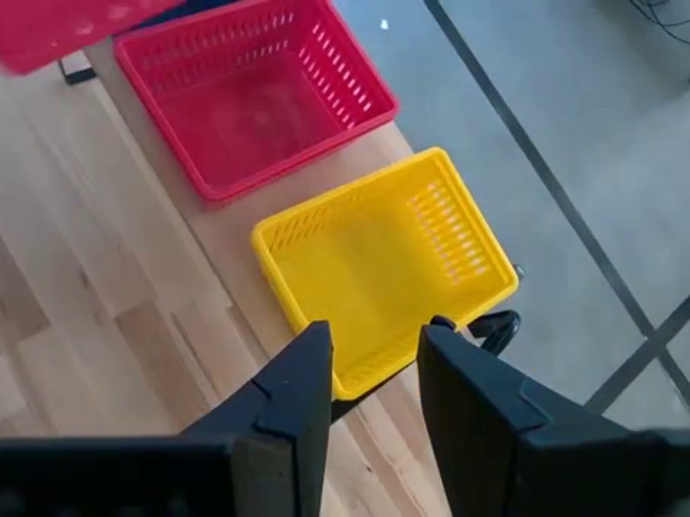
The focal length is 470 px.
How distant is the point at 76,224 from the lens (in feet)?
1.403

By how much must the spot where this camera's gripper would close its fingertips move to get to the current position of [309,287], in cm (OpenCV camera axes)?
(-3.3, 0.2, 22.0)

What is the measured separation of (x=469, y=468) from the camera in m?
0.077

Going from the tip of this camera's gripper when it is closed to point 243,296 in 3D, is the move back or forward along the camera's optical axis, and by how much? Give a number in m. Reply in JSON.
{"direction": "forward", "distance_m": 0.208}

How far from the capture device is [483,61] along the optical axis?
2009mm

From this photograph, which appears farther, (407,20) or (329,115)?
(407,20)

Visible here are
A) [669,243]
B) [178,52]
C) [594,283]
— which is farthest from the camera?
[669,243]

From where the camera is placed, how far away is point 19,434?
36.4 cm

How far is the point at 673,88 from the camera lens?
247.5 centimetres

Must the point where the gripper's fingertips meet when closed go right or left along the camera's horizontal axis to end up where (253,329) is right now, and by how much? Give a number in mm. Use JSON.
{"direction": "left", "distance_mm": 70}

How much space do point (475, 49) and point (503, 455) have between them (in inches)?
87.54

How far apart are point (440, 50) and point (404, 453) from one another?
1834mm

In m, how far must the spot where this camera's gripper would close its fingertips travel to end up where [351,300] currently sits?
0.229

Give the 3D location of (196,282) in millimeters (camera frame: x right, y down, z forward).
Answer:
(-146, 23, 453)

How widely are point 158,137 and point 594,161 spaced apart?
2158 mm

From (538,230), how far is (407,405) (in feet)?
4.995

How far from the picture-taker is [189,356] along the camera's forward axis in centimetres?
42.9

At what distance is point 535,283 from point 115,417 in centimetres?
162.1

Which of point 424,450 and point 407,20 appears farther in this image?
point 407,20

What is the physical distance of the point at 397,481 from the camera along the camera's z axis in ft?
1.518

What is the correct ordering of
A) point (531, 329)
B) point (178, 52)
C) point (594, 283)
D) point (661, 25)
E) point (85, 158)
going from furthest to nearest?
1. point (661, 25)
2. point (594, 283)
3. point (531, 329)
4. point (85, 158)
5. point (178, 52)

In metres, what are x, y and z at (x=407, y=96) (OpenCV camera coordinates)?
(0.239, -0.620, 1.790)

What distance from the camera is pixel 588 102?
85.90 inches

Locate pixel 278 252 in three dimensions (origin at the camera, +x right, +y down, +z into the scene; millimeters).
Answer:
(-47, -5, 330)

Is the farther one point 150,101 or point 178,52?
point 178,52

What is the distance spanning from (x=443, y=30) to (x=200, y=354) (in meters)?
1.947

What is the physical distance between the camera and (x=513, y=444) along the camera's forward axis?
6.2 centimetres
